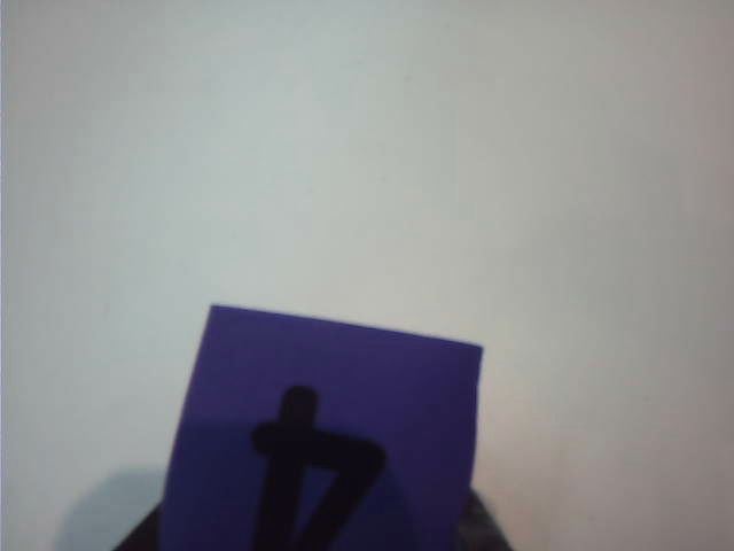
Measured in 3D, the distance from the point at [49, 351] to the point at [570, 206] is twenty-three centimetres.
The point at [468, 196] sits twenty-four centimetres from the camera.
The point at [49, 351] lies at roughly twenty centimetres from the camera.
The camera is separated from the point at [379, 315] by twenty-one centimetres.
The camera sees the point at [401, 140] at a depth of twenty-five centimetres.
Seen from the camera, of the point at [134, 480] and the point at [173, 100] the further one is the point at [173, 100].
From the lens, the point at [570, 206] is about twenty-four centimetres away.
